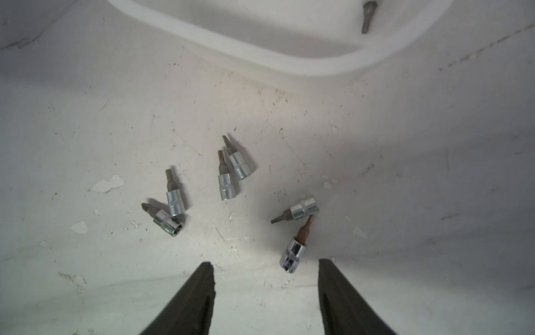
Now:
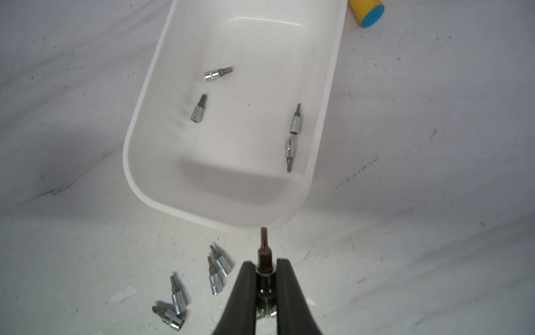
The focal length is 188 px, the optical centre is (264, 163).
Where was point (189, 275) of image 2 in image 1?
[192, 172]
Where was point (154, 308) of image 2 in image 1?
[144, 205]
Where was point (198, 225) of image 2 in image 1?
[208, 108]
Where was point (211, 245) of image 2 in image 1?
[225, 136]
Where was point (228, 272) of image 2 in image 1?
[246, 175]
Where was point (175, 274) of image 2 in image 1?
[172, 168]
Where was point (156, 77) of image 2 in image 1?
out of view
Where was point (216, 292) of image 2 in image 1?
[227, 198]
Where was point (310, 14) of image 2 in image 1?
out of view
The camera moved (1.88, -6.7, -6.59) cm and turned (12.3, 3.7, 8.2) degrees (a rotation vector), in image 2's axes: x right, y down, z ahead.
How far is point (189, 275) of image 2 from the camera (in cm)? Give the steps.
Match in image 1: (192, 172)
Lens distortion: small, but non-square pixels can throw off triangulation
Estimated depth ~ 20.6 cm
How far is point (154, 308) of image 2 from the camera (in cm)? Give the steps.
Match in image 1: (144, 205)
Lens distortion: small, but non-square pixels can throw off triangulation
Estimated depth ~ 19.8 cm
